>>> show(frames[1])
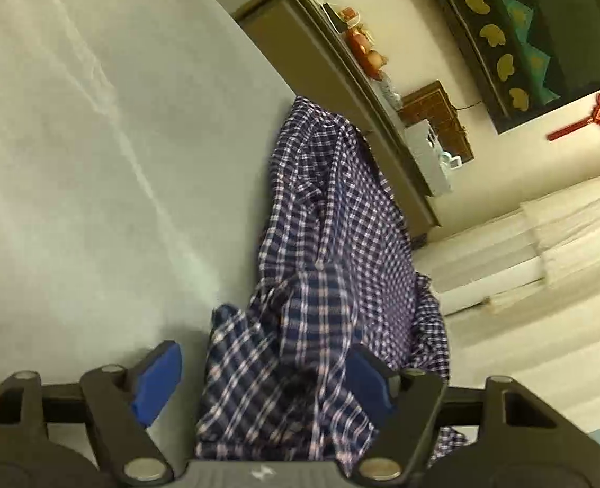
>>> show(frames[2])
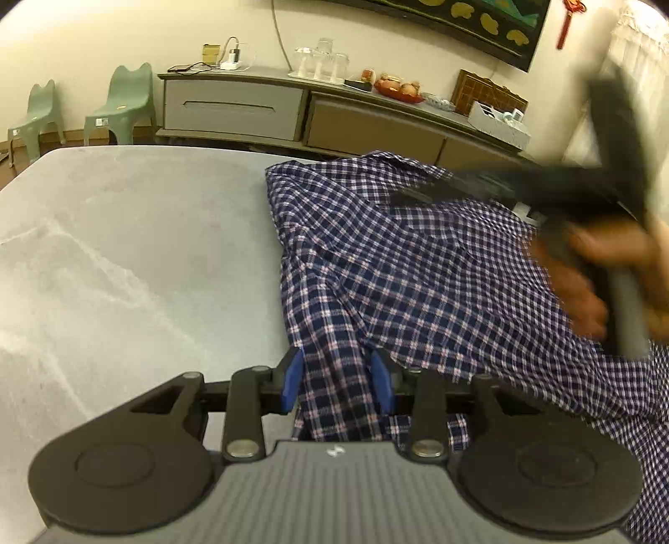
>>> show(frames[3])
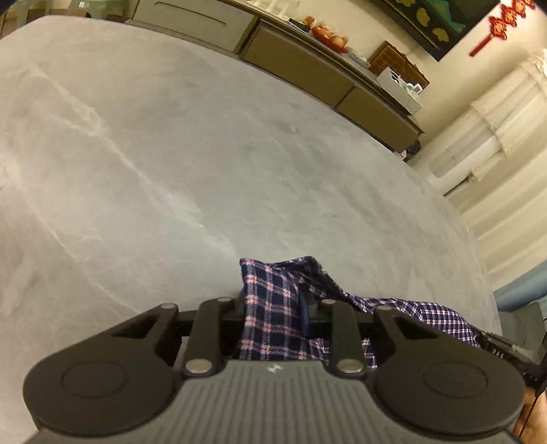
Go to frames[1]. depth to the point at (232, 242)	0.21 metres
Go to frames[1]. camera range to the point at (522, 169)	1.74 metres
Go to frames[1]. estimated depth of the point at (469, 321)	1.87 metres
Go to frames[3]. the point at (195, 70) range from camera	0.24 metres
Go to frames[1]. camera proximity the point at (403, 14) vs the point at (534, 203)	the point at (403, 14)
